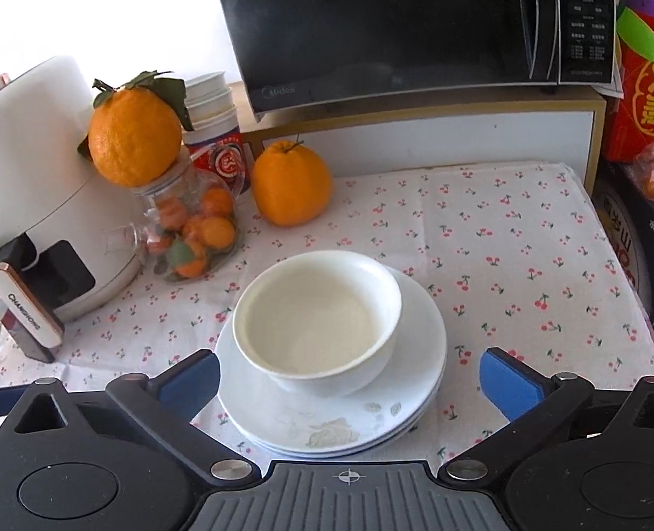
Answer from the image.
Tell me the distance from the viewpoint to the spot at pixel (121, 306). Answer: 432mm
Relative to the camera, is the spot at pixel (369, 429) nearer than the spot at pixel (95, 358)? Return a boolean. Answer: true
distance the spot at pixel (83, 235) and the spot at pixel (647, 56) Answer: 730mm
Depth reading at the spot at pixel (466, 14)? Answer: 353mm
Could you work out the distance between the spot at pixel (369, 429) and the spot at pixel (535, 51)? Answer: 408mm
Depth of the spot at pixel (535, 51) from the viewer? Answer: 352mm
